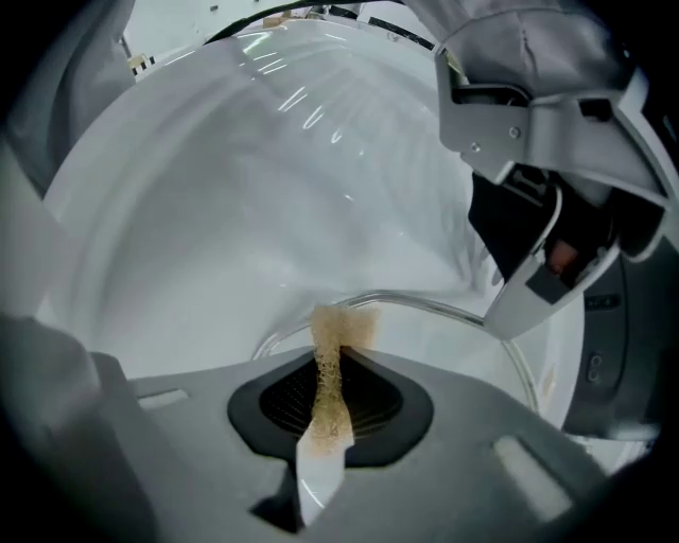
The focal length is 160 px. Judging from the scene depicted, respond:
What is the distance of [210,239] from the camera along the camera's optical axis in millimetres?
123

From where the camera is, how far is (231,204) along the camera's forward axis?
12.1cm

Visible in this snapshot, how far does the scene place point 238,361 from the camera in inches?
6.04

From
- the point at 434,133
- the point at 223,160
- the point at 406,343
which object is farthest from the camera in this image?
the point at 406,343

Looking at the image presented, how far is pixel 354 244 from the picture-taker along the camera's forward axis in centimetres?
14.0

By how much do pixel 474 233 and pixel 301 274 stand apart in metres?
0.186

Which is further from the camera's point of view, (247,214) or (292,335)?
(292,335)

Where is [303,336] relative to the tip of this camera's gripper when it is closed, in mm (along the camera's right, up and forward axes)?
(-29, -23, 59)

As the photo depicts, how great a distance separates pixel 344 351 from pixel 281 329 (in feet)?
0.301

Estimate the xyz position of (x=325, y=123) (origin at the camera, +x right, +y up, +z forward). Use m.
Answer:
(-0.011, 0.139, 0.123)

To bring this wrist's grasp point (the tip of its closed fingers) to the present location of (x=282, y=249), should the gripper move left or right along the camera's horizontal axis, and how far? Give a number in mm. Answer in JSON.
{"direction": "left", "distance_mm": 42}

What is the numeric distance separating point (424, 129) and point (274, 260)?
0.211 metres

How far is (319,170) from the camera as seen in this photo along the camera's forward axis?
0.129 m

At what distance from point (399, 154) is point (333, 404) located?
0.708 ft

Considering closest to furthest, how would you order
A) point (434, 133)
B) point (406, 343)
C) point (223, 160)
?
point (223, 160) < point (434, 133) < point (406, 343)

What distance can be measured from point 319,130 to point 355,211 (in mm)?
87

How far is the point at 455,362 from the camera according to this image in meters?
0.156

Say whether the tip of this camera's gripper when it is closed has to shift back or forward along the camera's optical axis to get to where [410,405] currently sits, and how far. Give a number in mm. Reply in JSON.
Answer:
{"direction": "back", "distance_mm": 66}

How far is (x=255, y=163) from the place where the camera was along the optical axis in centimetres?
11.8

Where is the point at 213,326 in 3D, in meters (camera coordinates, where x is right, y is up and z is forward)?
(-0.129, -0.061, 0.138)

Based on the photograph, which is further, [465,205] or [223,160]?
[465,205]

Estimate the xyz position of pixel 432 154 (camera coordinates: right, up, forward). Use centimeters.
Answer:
(10.0, 11.9, 13.2)

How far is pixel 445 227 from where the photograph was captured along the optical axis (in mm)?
132

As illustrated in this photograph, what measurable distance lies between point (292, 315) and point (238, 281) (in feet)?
0.209

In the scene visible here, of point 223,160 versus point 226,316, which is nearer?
point 223,160

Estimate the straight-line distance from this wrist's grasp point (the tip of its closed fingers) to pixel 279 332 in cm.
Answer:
8.0

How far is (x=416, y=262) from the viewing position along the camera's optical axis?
0.140 metres
